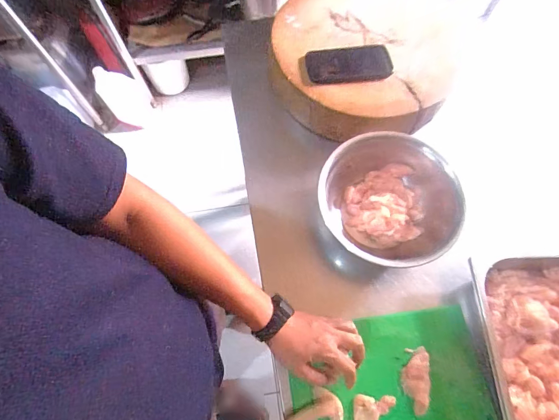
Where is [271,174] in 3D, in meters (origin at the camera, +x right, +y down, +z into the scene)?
(-0.017, -0.073, 0.698)

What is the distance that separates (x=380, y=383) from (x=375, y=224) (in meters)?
0.25

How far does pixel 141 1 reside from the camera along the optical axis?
1.30m

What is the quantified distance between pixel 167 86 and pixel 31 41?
1.71 metres

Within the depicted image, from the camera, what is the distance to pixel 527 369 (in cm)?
50.5

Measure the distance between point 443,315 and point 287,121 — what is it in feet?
1.49

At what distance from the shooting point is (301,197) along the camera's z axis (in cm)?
67.5

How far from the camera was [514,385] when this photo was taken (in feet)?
1.65

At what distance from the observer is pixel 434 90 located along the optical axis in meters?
0.61

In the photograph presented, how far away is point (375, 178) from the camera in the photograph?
0.65m

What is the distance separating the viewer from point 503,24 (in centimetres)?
149.8

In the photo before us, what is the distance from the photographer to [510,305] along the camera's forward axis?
1.801 feet

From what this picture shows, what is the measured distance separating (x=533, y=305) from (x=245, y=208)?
3.902 feet

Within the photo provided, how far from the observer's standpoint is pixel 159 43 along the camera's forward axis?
1465 mm

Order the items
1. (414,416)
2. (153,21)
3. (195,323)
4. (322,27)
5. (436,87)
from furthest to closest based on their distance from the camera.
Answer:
(153,21)
(322,27)
(436,87)
(414,416)
(195,323)

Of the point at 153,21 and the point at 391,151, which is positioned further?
the point at 153,21

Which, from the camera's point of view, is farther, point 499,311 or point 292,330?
point 499,311

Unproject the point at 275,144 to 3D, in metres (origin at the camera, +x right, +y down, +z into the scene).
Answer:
(-0.009, -0.136, 0.702)

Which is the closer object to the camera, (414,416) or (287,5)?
(414,416)

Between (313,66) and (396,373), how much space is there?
0.55m

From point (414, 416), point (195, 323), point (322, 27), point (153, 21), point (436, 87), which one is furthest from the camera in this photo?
point (153, 21)

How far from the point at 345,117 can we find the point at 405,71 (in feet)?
0.48

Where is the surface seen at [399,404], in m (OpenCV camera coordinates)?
(0.185, 0.299, 0.518)
